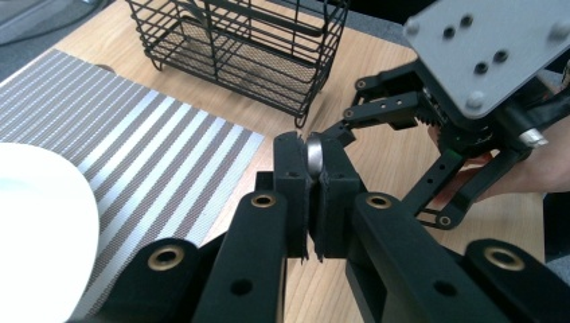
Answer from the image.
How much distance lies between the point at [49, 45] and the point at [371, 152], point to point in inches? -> 63.1 inches
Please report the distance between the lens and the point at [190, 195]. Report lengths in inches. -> 11.1 inches
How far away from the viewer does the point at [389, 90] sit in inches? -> 8.1 inches
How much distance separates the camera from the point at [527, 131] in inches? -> 5.7 inches
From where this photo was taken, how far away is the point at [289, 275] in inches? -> 9.9 inches
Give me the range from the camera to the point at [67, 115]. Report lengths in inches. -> 12.6 inches
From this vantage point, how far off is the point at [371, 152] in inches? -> 12.7 inches
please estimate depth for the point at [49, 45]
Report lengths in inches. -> 51.3 inches
